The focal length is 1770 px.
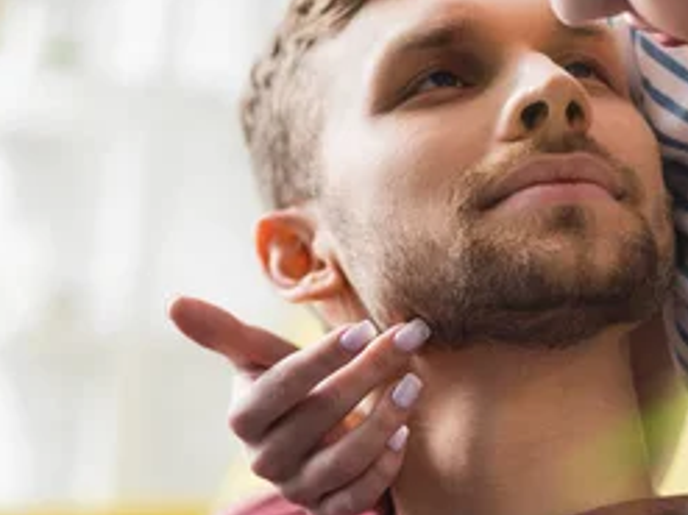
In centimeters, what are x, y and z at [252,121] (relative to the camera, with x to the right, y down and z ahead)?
(-6, -9, 118)

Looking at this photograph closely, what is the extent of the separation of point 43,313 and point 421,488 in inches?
71.6

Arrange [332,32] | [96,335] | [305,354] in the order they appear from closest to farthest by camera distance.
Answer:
[305,354] < [332,32] < [96,335]

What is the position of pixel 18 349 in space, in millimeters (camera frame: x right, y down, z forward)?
(-511, 143, 2747)

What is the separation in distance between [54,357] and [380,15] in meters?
1.87

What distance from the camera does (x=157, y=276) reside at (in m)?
2.83

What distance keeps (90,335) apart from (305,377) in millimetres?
1882

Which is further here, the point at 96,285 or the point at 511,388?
the point at 96,285

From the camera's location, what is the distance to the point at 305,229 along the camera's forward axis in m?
1.10

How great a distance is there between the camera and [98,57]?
2934 mm

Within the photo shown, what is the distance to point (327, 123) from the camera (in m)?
1.05

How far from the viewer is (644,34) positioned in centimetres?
101

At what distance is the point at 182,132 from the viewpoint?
9.04ft

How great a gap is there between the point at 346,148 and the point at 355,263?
0.07 meters

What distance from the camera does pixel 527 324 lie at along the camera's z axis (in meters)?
0.91

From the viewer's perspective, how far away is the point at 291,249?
43.6 inches

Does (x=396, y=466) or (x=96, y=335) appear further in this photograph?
(x=96, y=335)

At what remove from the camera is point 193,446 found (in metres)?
2.80

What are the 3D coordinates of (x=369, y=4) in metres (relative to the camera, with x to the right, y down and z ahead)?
(0.01, -0.15, 1.04)

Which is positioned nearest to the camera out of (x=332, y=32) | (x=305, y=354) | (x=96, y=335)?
(x=305, y=354)

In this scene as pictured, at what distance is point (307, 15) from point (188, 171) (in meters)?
1.71

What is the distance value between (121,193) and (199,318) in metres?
1.98
